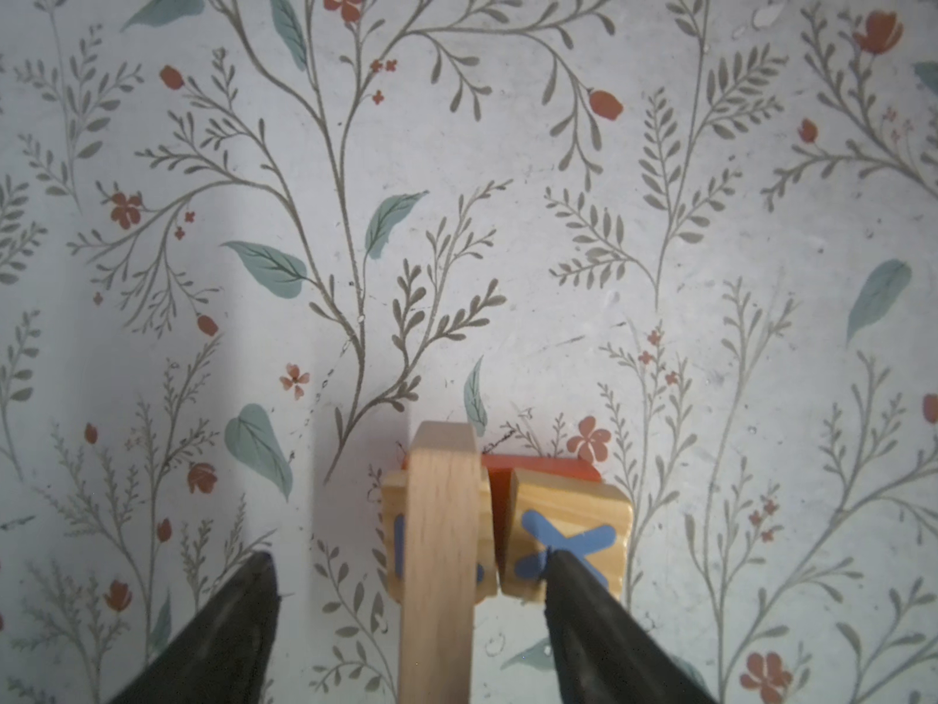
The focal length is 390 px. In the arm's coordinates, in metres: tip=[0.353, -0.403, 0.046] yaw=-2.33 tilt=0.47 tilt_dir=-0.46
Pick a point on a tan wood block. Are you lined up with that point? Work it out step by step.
Tan wood block: pixel (572, 514)
Spot straight below the gripper: (413, 576)
Error right in the image ~ 0.041 m
Error up in the image ~ 0.010 m
Image right, in the arm's axes = (cos(yaw), sin(yaw)) = (cos(-2.33), sin(-2.33)) = (-0.688, -0.725)
Image up, in the arm's axes = (-sin(yaw), cos(yaw)) = (0.725, -0.688)
Move = error right * image right + error up * image up = 0.041 * (-0.688, -0.725) + 0.010 * (0.725, -0.688) = (-0.021, -0.037) m
Goal = tip + move = (0.353, -0.403) + (-0.021, -0.037) = (0.332, -0.440) m
Distance to move = sqrt((-0.021)**2 + (-0.037)**2) = 0.043 m
Lined up (within 0.02 m)? 0.043 >= 0.02, so no
